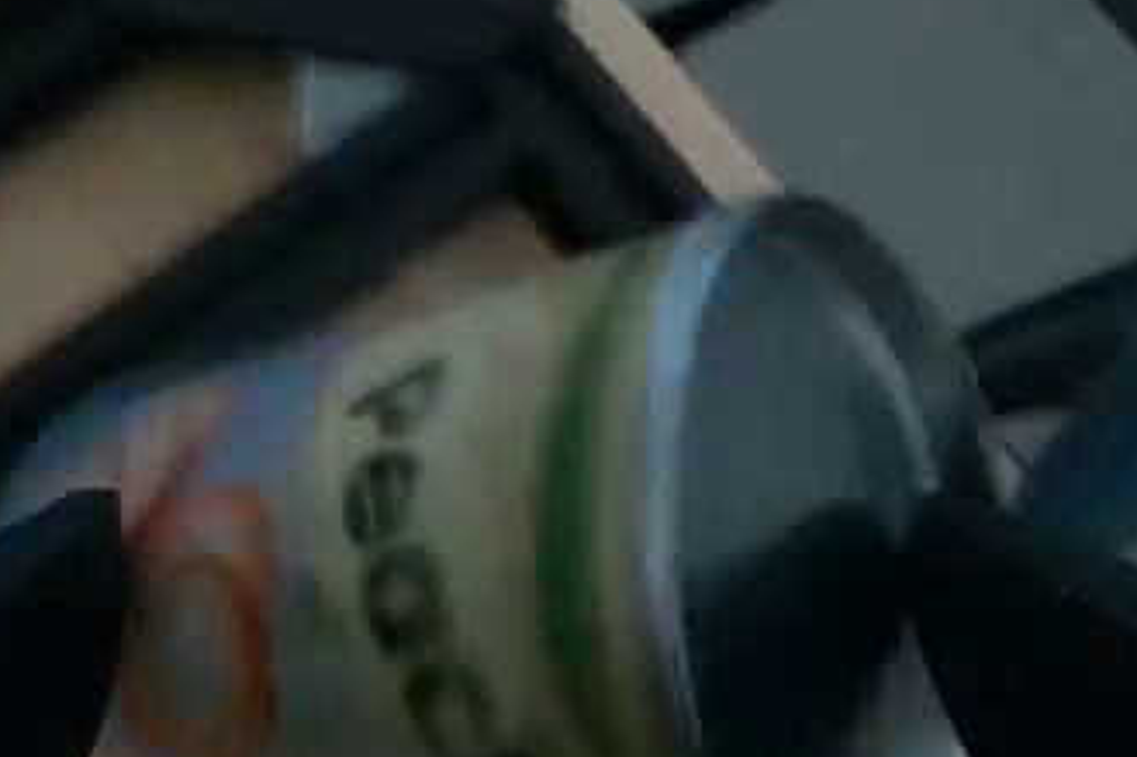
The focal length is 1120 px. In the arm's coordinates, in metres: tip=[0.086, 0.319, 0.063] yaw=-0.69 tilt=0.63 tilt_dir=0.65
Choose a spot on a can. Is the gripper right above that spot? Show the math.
Can: pixel (568, 585)
Where the gripper would land: (536, 551)
Error right in the image: about -0.004 m
Error up in the image: about -0.005 m
Image right, in the arm's axes = (cos(yaw), sin(yaw)) = (cos(-0.69), sin(-0.69)) = (0.771, -0.637)
Image up, in the arm's axes = (-sin(yaw), cos(yaw)) = (0.637, 0.771)
Move = error right * image right + error up * image up = -0.004 * (0.771, -0.637) + (-0.005) * (0.637, 0.771) = (-0.006, -0.001) m
New position = tip + move = (0.086, 0.319) + (-0.006, -0.001) = (0.080, 0.318) m
Distance to move = sqrt((-0.006)^2 + (-0.001)^2) = 0.006 m
Lined up (within 0.02 m)? 0.006 < 0.02, so yes
